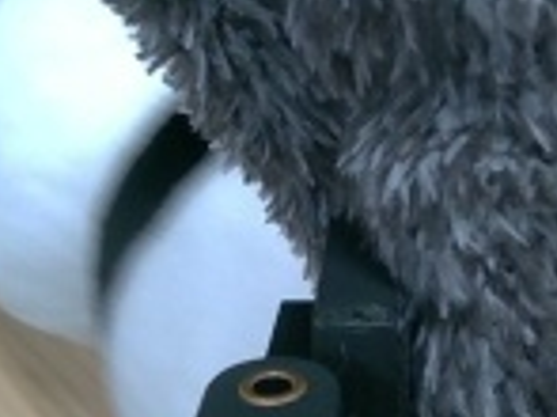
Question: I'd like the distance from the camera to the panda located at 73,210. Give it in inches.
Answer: 9.0 in

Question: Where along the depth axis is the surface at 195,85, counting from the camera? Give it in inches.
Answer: 3.7 in

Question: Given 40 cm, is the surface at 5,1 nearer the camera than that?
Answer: yep

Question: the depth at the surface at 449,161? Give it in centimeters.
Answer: 8.1 cm

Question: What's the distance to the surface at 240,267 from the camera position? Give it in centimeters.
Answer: 17.9 cm

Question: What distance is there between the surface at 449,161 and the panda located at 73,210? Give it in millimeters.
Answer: 163 mm

